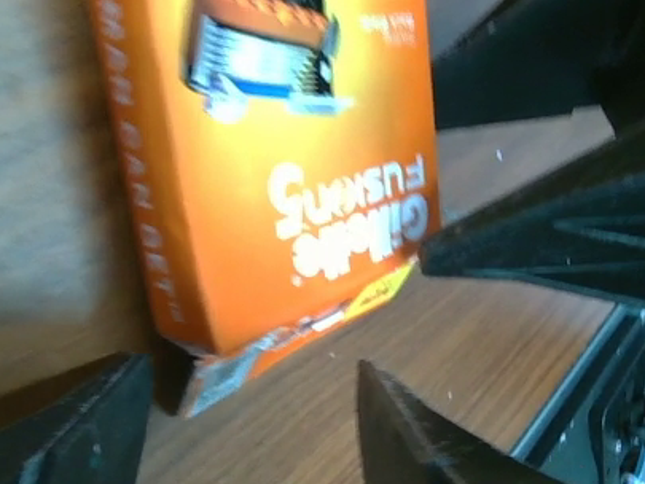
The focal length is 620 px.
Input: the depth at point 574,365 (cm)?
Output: about 41.1 cm
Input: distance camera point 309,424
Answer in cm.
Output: about 20.5 cm
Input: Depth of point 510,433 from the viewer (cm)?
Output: about 33.7 cm
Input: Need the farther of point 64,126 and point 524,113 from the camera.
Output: point 524,113
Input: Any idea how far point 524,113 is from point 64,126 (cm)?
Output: about 15.5 cm
